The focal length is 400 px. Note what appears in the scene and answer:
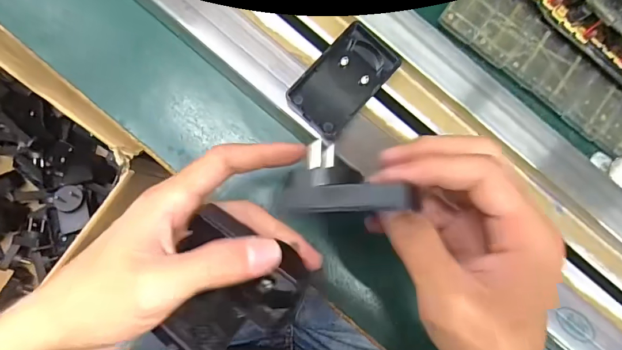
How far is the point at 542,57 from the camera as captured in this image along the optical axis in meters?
0.328

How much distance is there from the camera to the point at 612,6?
28.6 centimetres

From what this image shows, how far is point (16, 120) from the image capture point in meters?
0.611

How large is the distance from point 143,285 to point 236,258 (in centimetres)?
4.2

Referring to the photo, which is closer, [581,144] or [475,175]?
[475,175]

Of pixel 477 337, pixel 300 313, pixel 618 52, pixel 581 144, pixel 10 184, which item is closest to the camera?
pixel 477 337

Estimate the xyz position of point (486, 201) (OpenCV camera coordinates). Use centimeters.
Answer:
(8.2, 1.2, 18.5)

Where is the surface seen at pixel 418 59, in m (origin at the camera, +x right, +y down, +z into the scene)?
(0.073, -0.079, 0.270)

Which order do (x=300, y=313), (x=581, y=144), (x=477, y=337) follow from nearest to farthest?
1. (x=477, y=337)
2. (x=581, y=144)
3. (x=300, y=313)

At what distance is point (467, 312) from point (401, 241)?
4.3 centimetres

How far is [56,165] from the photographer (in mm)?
645

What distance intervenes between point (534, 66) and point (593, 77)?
0.051 metres

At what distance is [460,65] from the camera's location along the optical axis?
0.272 m

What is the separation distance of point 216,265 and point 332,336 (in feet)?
1.187

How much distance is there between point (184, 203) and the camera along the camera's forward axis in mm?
208

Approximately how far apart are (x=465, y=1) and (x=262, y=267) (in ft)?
0.898

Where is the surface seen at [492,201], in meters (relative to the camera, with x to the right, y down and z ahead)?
(0.084, 0.012, 0.184)

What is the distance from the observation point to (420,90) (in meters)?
0.282

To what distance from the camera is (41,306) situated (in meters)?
0.188

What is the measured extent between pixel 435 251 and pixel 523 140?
0.140 meters

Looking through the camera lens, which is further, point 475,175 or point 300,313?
point 300,313

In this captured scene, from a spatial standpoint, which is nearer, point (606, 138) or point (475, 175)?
point (475, 175)

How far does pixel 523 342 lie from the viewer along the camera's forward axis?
0.187 meters
